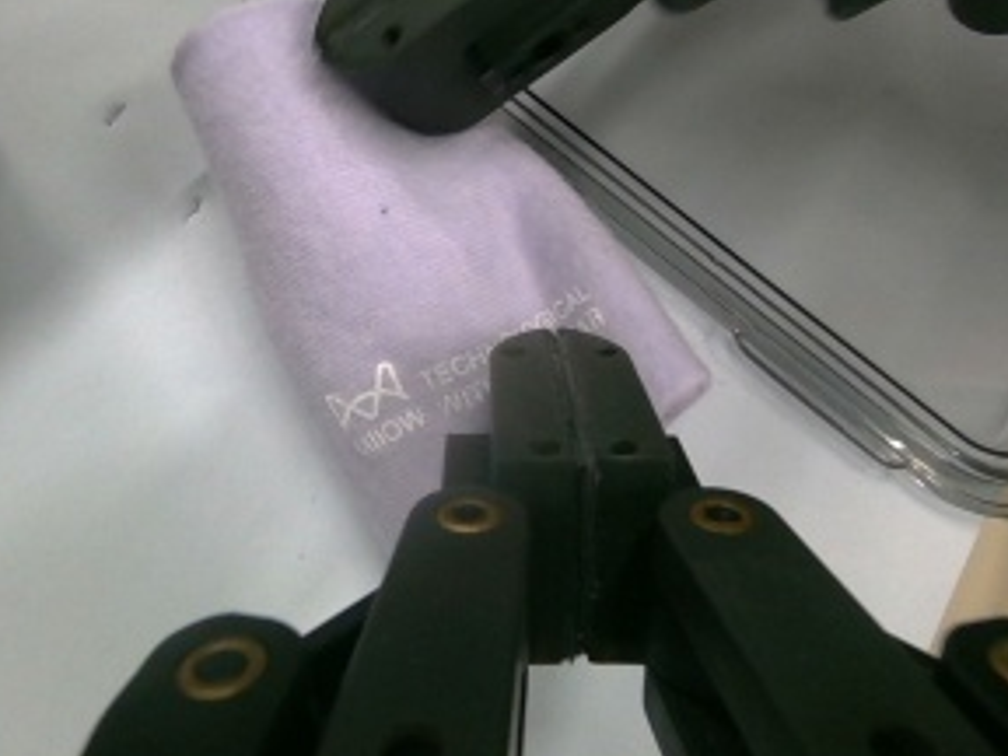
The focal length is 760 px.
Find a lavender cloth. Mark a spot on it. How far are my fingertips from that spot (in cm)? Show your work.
Where the fingertips would meet: at (545, 397), depth: about 11.4 cm
Lavender cloth: at (425, 246), depth: about 9.6 cm
Forward = object depth - fingertip depth = 9.6 - 11.4 = -1.8 cm
Right of the fingertips: about -1.7 cm
Down from the fingertips: about -2.0 cm
Total distance = sqrt(forward^2 + right^2 + down^2) = sqrt((-1.8)^2 + (-1.7)^2 + (-2.0)^2) = 3.2 cm
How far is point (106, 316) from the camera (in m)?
0.121
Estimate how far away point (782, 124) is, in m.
0.172
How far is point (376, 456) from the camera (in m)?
0.094
